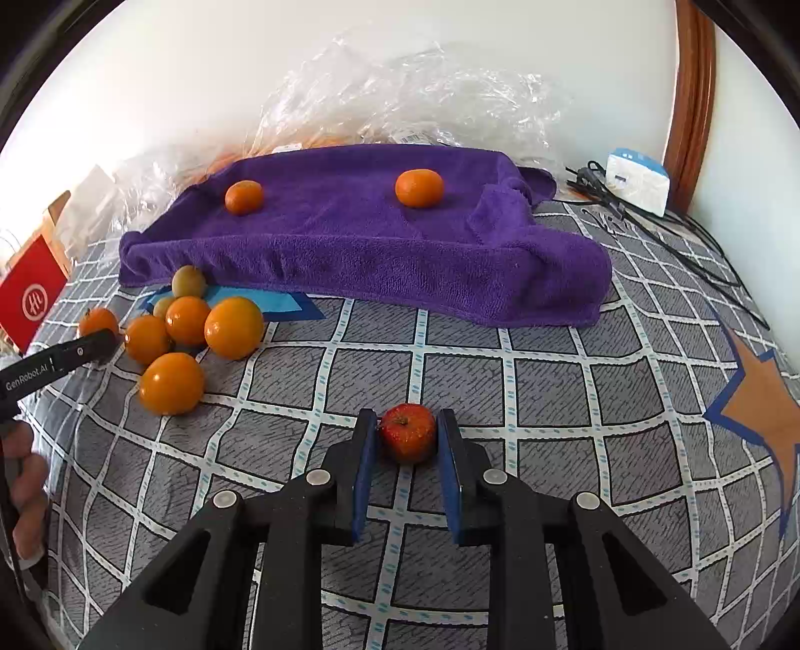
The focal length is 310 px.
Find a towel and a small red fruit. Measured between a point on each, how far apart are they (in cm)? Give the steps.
Towel: pixel (360, 240), depth ≈ 15.3 cm
Small red fruit: pixel (408, 432), depth ≈ 10.6 cm
Offset in the image plane ≈ 8.8 cm
Depth offset = 15.3 - 10.6 = 4.7 cm
Total distance = sqrt(offset in the image plane^2 + depth offset^2) = sqrt(8.8^2 + 4.7^2) = 10.0 cm
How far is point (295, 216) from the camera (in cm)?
24.2
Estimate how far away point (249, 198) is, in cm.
24.6
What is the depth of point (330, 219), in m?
0.232
